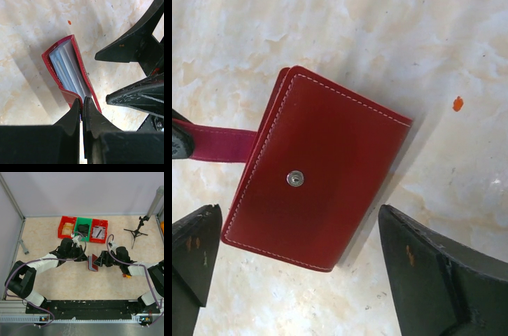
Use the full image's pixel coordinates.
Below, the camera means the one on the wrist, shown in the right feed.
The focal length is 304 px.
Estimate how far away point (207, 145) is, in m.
0.164
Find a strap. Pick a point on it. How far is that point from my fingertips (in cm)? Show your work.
Where the fingertips would meet: pixel (298, 211), depth ≈ 14.9 cm
Strap: pixel (219, 144), depth ≈ 16.7 cm
Ahead = object depth - fingertip depth = 16.7 - 14.9 = 1.8 cm
Right of the fingertips ≈ -4.4 cm
Down from the fingertips ≈ -3.5 cm
Total distance = √(ahead² + right² + down²) = √(1.8² + (-4.4)² + (-3.5)²) = 5.9 cm
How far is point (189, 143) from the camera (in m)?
0.154
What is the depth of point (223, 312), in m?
0.283
